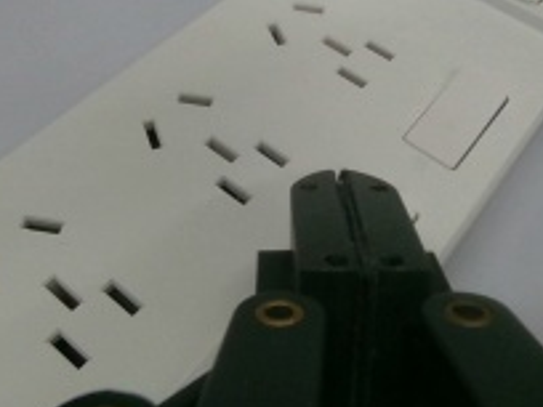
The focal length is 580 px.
Operator: Which object has the greater depth, pixel (379, 232) or pixel (531, 86)?
[A] pixel (531, 86)
[B] pixel (379, 232)
Robot: [A] pixel (531, 86)
Operator: Quick one: depth of the strip located at (155, 150)?
[A] 15.8 in
[B] 5.0 in
[C] 8.9 in
[D] 2.8 in
Robot: [B] 5.0 in
Operator: Depth comparison between pixel (1, 373) and pixel (395, 371): which is farther?
[A] pixel (1, 373)
[B] pixel (395, 371)
Robot: [A] pixel (1, 373)
Operator: How far back from the lens is pixel (174, 270)?
[A] 8.0 in
[B] 4.4 in
Robot: [B] 4.4 in
Operator: Is pixel (155, 94) further away from the camera than pixel (523, 22)?
[A] No
[B] Yes
Robot: [A] No
Operator: Pixel (1, 373) and the strip located at (155, 150): distance?
[A] 0.8 in
[B] 2.1 in
[C] 1.3 in
[D] 3.4 in
Robot: [B] 2.1 in
